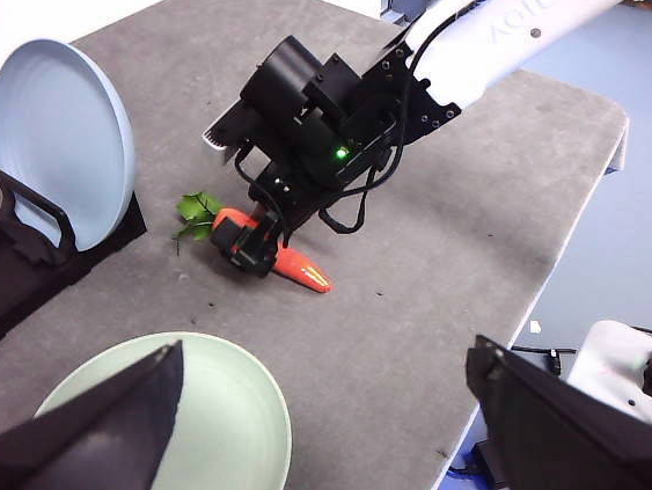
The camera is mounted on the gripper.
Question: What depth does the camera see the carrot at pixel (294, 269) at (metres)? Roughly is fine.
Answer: 0.52 metres

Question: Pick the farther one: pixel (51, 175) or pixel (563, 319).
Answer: pixel (563, 319)

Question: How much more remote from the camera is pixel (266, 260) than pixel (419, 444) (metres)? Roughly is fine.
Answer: 0.07 metres

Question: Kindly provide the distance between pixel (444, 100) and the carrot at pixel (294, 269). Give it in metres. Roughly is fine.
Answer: 0.22 metres

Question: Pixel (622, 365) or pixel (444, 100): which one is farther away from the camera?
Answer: pixel (622, 365)

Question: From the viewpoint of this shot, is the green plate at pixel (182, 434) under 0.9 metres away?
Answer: yes

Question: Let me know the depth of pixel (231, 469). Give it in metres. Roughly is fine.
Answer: 0.40 metres

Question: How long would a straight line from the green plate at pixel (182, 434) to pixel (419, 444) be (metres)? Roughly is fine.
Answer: 0.19 metres

